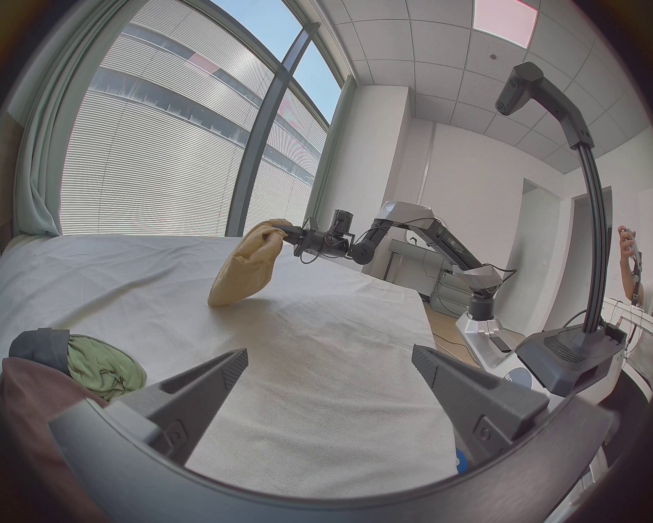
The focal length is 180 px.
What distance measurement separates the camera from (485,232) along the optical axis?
6.910 feet

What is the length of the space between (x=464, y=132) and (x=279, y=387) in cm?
377.7

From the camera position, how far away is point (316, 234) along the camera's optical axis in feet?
1.45

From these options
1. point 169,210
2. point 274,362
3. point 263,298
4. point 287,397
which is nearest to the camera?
point 287,397

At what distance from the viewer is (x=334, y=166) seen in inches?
84.40

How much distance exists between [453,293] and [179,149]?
3.22m

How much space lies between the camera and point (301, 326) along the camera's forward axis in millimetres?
446

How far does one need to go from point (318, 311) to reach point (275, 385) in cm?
30.9

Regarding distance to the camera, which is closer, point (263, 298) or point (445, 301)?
point (263, 298)

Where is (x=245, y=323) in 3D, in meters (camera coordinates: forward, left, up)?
(0.382, 0.191, -0.148)

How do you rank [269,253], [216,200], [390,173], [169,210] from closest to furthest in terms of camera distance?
[269,253]
[169,210]
[216,200]
[390,173]

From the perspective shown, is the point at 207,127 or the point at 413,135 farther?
the point at 413,135

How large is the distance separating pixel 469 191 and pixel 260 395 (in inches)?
128.62

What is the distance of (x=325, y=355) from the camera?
360 millimetres

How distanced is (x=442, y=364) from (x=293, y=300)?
54.0 cm

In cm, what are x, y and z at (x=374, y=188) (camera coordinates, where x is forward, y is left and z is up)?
(201.7, -59.4, 89.9)

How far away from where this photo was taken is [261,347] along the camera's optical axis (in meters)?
0.33

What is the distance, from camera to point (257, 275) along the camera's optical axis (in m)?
0.38

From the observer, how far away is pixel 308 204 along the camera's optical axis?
213.7cm

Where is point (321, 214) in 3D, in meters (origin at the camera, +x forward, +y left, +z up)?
(2.268, 0.068, 0.626)

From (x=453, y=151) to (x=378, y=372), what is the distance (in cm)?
330.3

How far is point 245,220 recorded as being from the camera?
4.726 ft
